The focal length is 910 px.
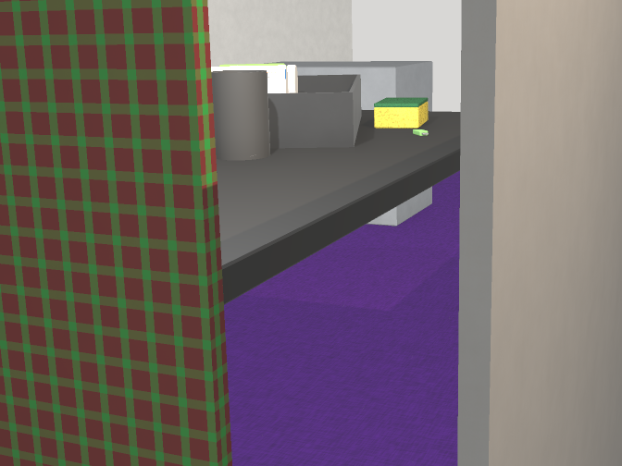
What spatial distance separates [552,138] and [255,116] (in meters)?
0.541

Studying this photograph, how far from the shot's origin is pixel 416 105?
1.432 m

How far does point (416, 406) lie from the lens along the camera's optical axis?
6.766ft

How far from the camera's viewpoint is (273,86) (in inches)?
54.21

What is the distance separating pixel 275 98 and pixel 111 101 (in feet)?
2.081

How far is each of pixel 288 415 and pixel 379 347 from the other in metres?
0.476

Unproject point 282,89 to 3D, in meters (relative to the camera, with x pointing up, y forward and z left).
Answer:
(0.217, 1.375, 0.043)

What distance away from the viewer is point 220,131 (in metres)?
1.163

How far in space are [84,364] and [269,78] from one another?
775 mm

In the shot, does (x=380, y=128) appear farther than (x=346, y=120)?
Yes

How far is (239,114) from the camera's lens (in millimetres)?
1149

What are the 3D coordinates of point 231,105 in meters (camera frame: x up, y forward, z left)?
(0.160, 1.147, 0.099)

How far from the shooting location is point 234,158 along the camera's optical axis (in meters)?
1.163

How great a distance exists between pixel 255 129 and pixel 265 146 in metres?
0.028

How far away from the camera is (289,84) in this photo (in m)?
1.487

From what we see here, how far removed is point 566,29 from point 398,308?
2.093 meters

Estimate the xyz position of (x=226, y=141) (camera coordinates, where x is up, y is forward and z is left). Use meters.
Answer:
(0.116, 1.161, 0.108)

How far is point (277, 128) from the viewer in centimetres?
125.6

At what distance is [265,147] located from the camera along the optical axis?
3.859ft
